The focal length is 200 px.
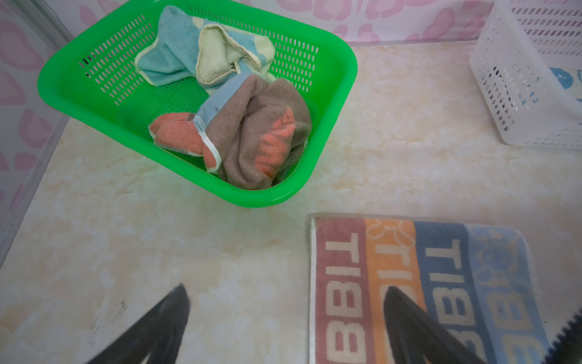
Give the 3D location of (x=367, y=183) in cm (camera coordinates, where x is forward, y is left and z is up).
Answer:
(30.1, -12.3, -0.4)

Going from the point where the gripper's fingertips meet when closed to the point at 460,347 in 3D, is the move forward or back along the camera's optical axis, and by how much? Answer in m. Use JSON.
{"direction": "back", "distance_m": 0.033}

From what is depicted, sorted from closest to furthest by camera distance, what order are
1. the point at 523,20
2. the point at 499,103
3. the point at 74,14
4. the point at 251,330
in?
the point at 251,330 → the point at 499,103 → the point at 523,20 → the point at 74,14

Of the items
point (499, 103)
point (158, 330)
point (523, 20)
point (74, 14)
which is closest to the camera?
point (158, 330)

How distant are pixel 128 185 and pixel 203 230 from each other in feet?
0.454

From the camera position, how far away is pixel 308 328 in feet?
0.756

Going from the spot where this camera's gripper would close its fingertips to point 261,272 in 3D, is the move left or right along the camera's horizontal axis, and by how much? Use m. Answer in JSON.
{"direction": "left", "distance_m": 0.027}

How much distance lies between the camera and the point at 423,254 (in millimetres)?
259

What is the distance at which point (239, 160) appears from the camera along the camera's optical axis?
9.21 inches

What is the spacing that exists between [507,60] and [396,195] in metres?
0.255

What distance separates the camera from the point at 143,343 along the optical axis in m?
0.066

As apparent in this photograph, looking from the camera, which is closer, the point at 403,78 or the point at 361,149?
the point at 361,149

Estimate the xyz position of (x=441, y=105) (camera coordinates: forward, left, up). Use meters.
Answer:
(0.362, -0.280, 0.126)

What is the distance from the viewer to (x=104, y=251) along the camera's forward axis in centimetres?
26.5

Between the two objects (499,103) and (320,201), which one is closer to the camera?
(320,201)

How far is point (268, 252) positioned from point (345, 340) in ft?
0.408

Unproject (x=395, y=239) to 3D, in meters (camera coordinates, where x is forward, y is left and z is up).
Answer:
(0.269, -0.148, -0.072)

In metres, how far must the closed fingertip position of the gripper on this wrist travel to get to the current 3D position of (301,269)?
0.171

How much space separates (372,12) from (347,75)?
270mm

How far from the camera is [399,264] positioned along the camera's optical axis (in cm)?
25.7

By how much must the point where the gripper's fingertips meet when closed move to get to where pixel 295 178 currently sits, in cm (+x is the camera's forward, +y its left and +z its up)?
(10.6, -1.1, 5.3)

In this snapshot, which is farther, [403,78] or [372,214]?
[403,78]

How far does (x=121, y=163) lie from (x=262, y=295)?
28.5cm

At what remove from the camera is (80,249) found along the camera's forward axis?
10.49 inches

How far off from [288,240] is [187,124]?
0.606ft

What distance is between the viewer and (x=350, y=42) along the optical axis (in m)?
0.459

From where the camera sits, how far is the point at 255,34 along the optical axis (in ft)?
1.037
